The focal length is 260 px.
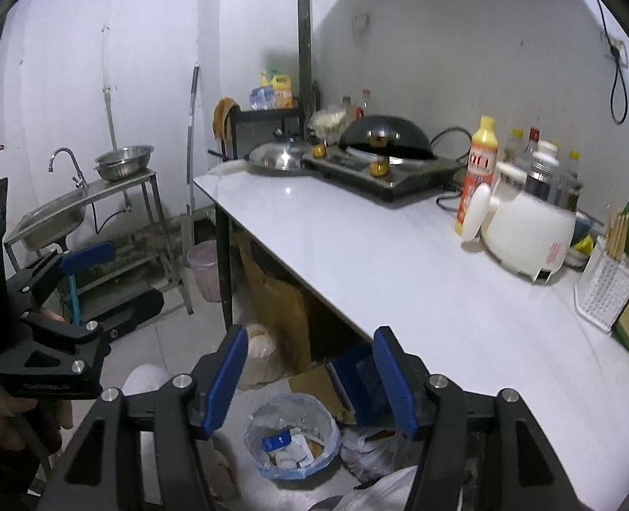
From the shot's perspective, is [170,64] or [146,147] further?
[170,64]

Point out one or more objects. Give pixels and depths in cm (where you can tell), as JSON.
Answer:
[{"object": "dark blue box", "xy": [358, 385], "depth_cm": 52.7}, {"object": "metal sink", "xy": [51, 223]}]

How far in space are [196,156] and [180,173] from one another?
14.5 centimetres

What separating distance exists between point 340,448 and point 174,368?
80.7 cm

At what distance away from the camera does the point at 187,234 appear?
1508 millimetres

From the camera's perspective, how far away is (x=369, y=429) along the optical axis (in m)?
0.543

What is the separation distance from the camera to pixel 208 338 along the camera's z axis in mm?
1116

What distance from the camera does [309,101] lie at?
1123 mm

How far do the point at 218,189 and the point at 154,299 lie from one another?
628 mm

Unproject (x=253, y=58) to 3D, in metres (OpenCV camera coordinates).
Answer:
(-0.298, -0.982, 1.005)

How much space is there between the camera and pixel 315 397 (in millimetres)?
623

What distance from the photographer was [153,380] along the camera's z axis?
445 mm

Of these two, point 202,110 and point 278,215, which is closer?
point 278,215

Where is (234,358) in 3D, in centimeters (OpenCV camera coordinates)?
(-3.1, 4.1, 9.4)

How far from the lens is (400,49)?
2.333 feet

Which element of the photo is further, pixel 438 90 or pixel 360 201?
pixel 438 90

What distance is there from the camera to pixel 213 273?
4.011 ft

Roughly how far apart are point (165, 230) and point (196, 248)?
319mm
